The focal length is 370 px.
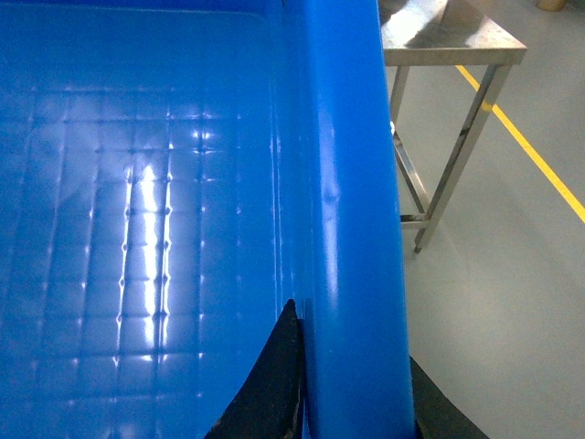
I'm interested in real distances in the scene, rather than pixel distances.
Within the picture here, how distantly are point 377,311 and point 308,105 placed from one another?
43mm

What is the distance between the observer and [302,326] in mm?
78

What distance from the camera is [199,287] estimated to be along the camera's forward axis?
0.215 metres

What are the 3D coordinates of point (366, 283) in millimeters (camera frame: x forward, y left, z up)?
(66, -12, -10)

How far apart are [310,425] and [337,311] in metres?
0.022

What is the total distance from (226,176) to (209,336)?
97 mm

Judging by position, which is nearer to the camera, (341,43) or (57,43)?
(341,43)

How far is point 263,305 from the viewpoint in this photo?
0.215 meters

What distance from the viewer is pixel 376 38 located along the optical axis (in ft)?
0.243

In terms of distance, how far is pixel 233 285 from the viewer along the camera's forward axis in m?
0.217

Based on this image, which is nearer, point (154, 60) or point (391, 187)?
point (391, 187)

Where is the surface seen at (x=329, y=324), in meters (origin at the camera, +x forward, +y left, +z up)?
(0.066, -0.005, -0.017)

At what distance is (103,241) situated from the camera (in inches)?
8.57

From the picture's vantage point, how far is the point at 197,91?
245mm

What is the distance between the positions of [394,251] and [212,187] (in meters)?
0.182

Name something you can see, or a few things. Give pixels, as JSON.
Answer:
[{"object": "steel table", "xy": [449, 36]}]

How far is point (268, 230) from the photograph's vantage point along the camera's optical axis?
22.6 cm
